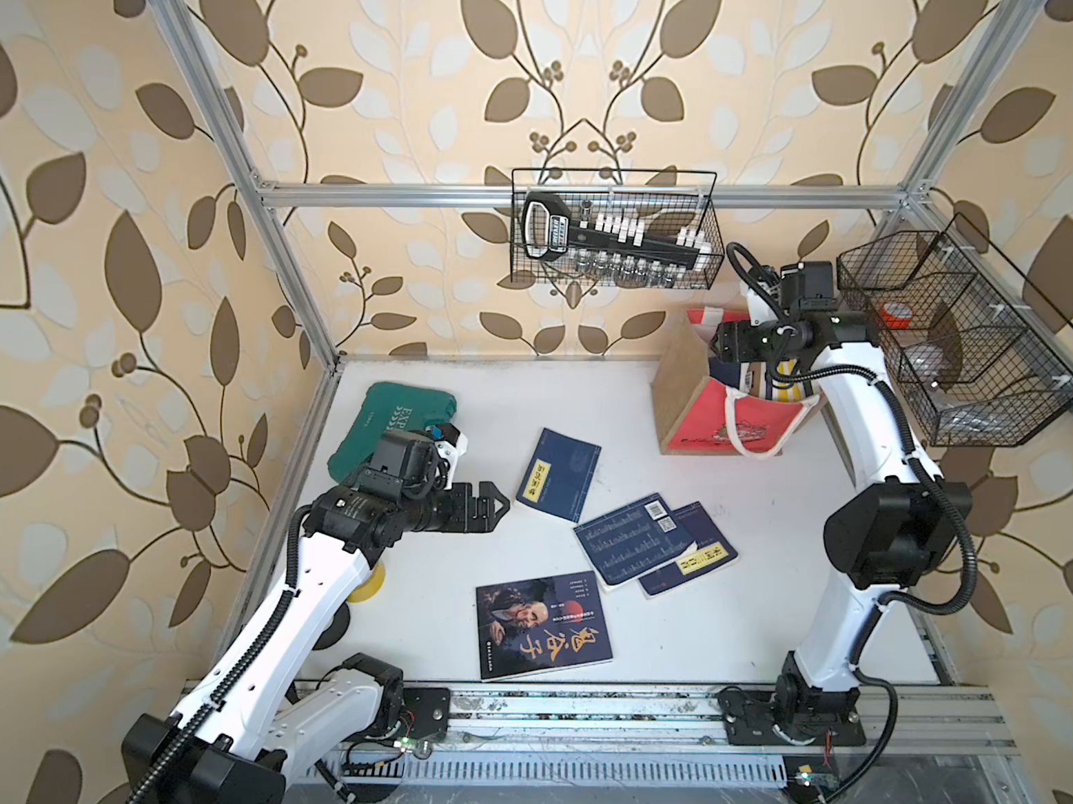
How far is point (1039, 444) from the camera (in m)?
0.698
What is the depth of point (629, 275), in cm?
90.7
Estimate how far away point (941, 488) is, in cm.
49.0
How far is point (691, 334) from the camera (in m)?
0.925
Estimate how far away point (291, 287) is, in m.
1.070
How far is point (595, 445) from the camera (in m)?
1.053
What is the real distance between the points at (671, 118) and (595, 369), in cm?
54.3
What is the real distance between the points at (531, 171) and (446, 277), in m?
0.292
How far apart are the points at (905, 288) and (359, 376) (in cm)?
112.7
